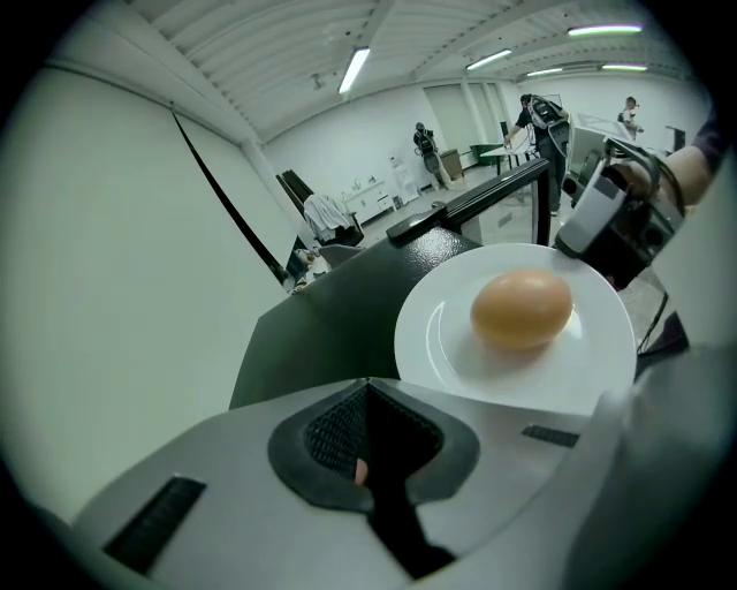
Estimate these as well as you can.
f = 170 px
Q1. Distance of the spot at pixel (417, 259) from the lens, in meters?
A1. 0.205

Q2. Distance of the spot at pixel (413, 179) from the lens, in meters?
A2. 3.488

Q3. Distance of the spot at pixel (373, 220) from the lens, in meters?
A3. 3.740

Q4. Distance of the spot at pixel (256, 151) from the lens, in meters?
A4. 1.966

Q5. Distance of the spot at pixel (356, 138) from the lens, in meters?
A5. 2.766

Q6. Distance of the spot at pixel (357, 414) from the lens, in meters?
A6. 0.089

